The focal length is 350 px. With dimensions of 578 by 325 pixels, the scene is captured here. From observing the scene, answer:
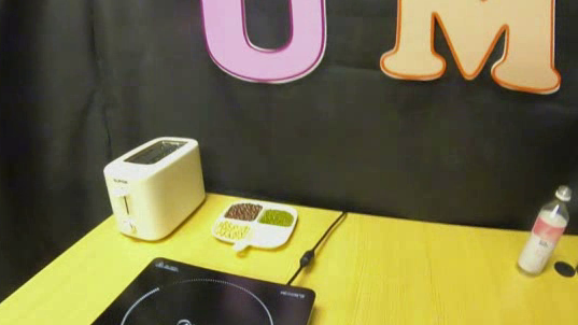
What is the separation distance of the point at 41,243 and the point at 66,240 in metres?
0.07

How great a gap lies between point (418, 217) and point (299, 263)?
0.30 m

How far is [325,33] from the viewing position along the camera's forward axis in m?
0.58

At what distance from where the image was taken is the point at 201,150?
748mm

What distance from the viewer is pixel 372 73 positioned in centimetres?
58.9

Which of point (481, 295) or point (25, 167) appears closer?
point (481, 295)

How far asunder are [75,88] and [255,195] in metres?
0.52

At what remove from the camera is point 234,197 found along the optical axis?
2.521 ft

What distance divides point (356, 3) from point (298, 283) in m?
0.55

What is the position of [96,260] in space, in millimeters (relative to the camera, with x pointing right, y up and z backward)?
(-347, -198, -528)

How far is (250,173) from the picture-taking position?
0.74 m

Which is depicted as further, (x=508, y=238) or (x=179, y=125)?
(x=179, y=125)

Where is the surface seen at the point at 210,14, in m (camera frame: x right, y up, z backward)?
(-0.150, 0.341, -0.622)

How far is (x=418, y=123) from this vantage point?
1.983ft

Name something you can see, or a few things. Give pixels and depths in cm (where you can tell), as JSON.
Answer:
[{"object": "bottle", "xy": [545, 229], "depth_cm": 45.9}, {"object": "white toaster", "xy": [154, 186], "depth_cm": 56.7}, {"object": "divided snack dish", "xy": [255, 224], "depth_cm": 64.8}, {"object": "black induction cooktop", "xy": [227, 310], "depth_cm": 38.0}, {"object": "power cord", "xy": [311, 252]}]

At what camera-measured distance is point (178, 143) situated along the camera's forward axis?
0.71 m

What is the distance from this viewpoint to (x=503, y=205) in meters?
0.60
